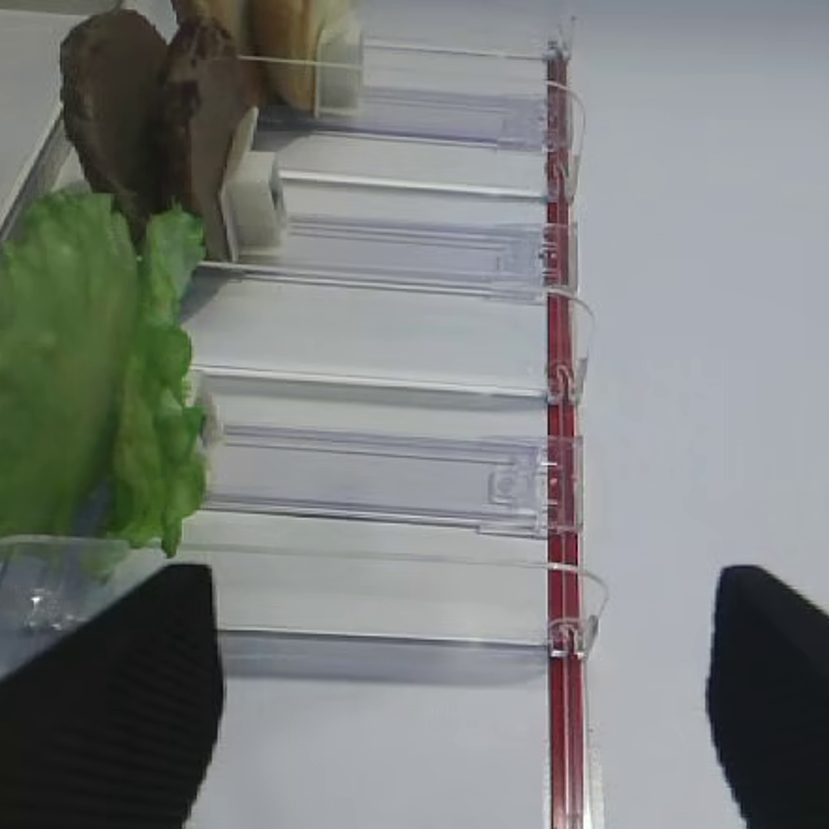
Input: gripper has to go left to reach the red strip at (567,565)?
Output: No
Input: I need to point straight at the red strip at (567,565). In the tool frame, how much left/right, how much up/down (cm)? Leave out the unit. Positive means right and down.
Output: (3.4, 9.2)
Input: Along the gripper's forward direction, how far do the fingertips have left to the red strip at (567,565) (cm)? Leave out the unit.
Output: 16.7
